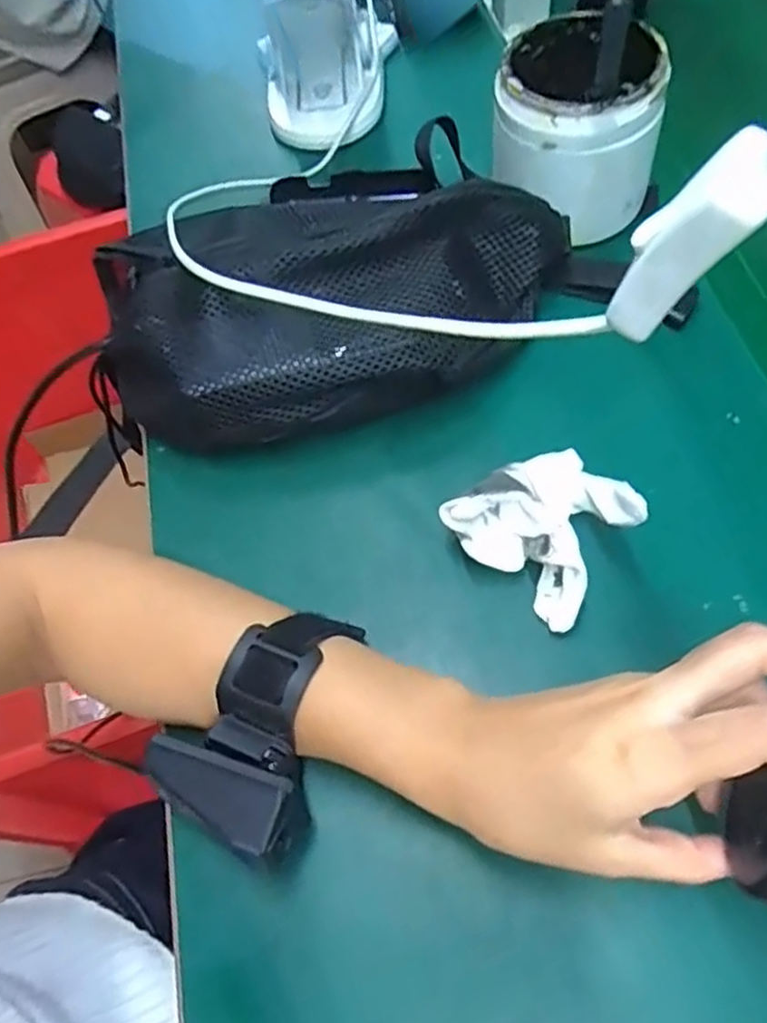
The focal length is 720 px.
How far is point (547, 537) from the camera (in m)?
0.325
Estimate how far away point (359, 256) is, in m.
0.361
